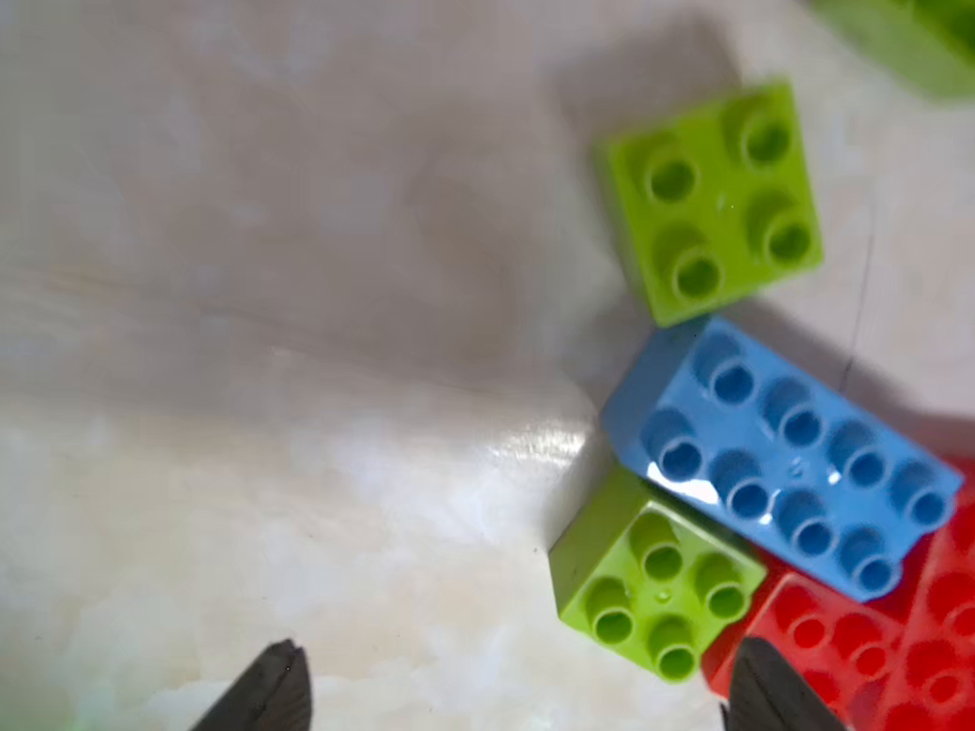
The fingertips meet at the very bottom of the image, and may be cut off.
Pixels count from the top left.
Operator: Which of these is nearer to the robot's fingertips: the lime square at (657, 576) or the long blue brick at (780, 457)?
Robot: lime square
